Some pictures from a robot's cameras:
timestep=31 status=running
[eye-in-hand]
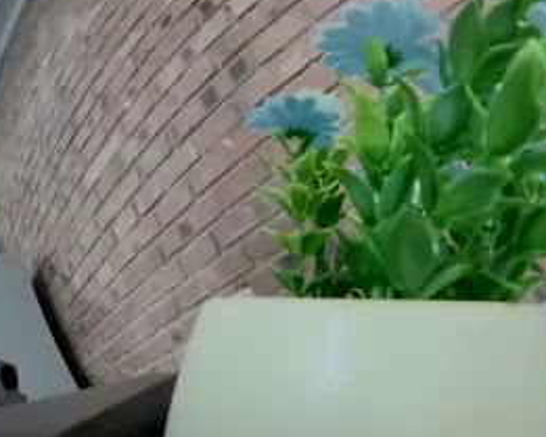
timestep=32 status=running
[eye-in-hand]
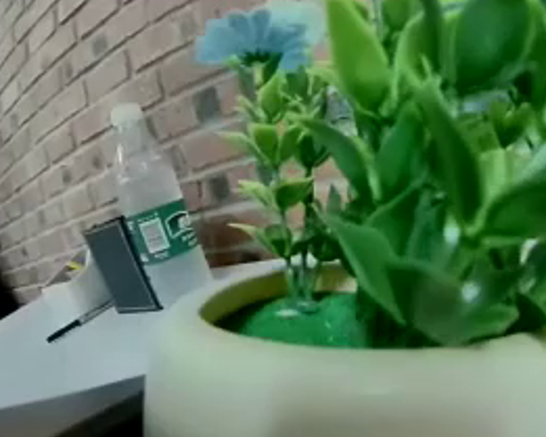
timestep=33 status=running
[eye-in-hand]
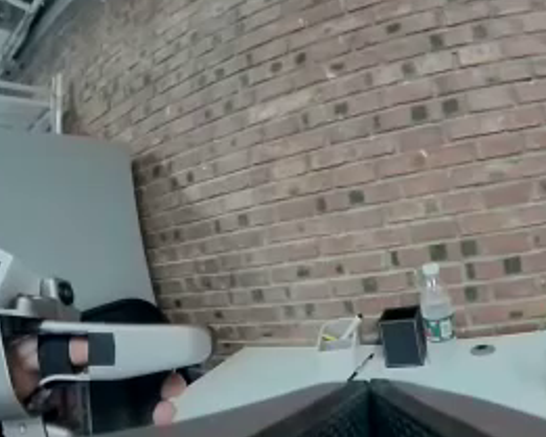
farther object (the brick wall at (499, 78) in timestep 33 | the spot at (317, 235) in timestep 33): The spot at (317, 235) in timestep 33
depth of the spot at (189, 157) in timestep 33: 109 centimeters
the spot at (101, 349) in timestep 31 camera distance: 97 centimeters
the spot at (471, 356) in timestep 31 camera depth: 5 centimeters
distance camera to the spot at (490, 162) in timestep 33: 60 centimeters
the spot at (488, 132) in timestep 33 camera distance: 60 centimeters
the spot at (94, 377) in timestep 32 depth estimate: 29 centimeters
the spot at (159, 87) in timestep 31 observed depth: 68 centimeters
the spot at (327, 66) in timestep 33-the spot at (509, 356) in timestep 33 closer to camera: The spot at (509, 356) in timestep 33
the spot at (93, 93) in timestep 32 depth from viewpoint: 54 centimeters
